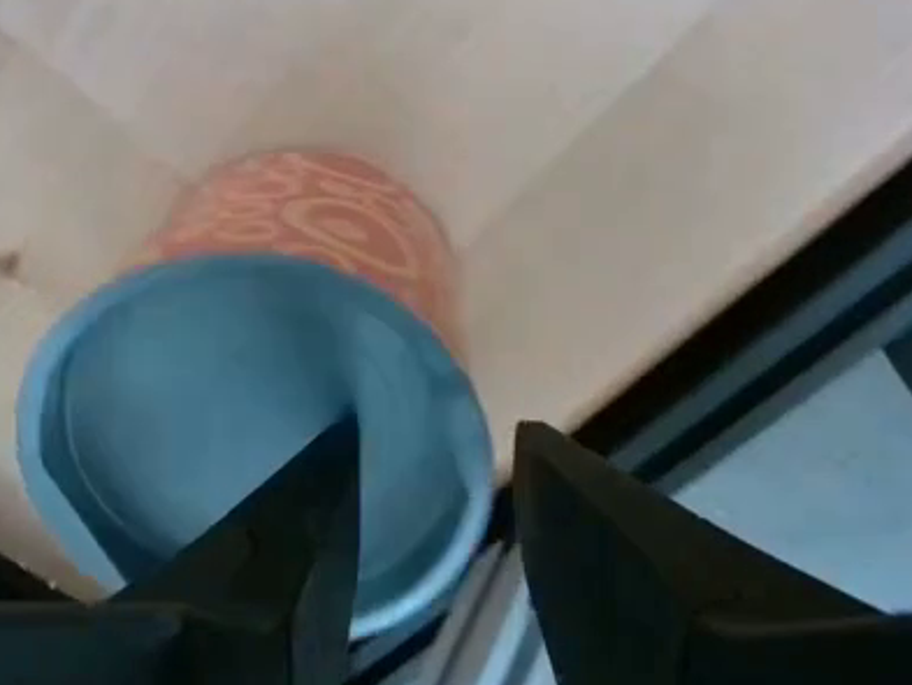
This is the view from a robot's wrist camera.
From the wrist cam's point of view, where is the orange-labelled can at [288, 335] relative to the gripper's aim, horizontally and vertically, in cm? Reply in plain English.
2.0 centimetres to the left and 1.8 centimetres up to line up with the orange-labelled can at [288, 335].
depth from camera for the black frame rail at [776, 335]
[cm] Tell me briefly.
Roughly 15.4 centimetres from the viewpoint.
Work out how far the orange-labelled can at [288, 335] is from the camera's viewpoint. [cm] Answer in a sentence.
The camera is 10.4 centimetres from the orange-labelled can at [288, 335].
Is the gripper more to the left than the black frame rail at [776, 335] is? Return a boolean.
True
